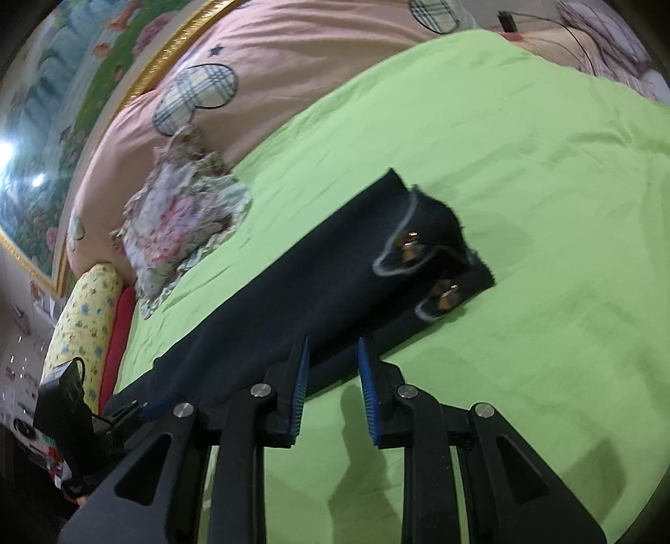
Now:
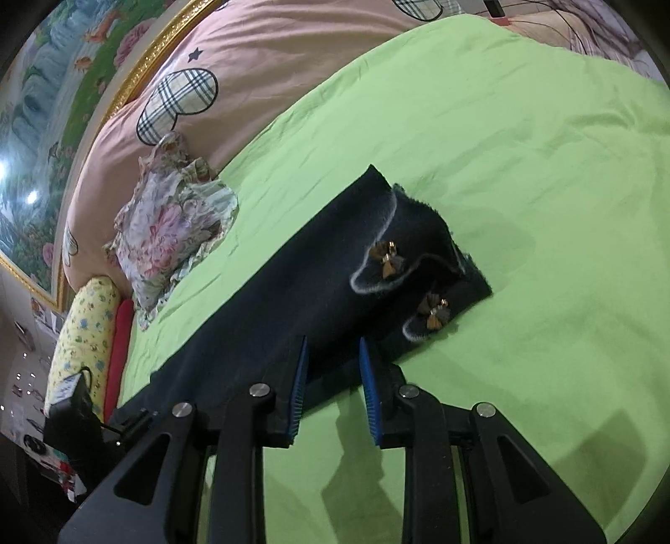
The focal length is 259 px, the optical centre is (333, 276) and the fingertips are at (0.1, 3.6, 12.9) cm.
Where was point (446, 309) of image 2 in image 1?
[456, 292]
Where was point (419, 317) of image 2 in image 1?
[432, 299]
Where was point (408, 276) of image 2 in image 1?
[424, 264]
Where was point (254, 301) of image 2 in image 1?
[265, 294]
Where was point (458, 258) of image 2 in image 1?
[466, 252]
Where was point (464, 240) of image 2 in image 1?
[472, 238]
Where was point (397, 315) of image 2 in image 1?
[410, 301]
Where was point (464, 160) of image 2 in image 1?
[473, 169]
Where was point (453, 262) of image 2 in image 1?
[463, 254]
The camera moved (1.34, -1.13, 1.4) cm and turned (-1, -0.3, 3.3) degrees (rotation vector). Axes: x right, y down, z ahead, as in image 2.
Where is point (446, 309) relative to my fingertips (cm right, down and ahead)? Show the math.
Same point in image 1: (456, 292)
Lens distortion: small
Without the rotation = (456, 292) rotated by (1, 0.3, -3.3) degrees = (458, 280)
Shift in y = 280 - 309 = -29 px
Pixels from centre = 280 - 276 = 4 px
Depth = (focal length · move down - pixels from centre · move ahead) / shift = (259 · (-1.13) - 4 · 1.4) / (-29) = (-292.67 - 5.6) / (-29) = -298.27 / (-29) = 10.3 cm
Right of the camera ≈ 4.9 cm
Down from the camera ≈ 1.4 cm
Offset = (right, down, depth) - fingertips = (4.9, 1.4, 10.3) - (0.1, 3.6, 12.9) = (4.8, -2.2, -2.6) cm
Would the fingertips close on that exact spot? no
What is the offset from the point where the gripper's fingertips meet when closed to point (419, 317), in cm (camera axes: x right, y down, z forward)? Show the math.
Same point in image 1: (432, 299)
Lens distortion: small
Without the rotation = (432, 299) rotated by (1, 0.3, -3.3) degrees = (434, 289)
Shift in y = 289 - 317 = -28 px
Pixels from centre = 289 - 276 = 13 px
Depth = (focal length · move down - pixels from centre · move ahead) / shift = (259 · (-1.13) - 13 · 1.4) / (-28) = (-292.67 - 18.2) / (-28) = -310.87 / (-28) = 11.1 cm
Right of the camera ≈ 3.9 cm
Down from the camera ≈ 1.9 cm
Offset = (right, down, depth) - fingertips = (3.9, 1.9, 11.1) - (0.1, 3.6, 12.9) = (3.8, -1.7, -1.8) cm
Would the fingertips close on that exact spot? no
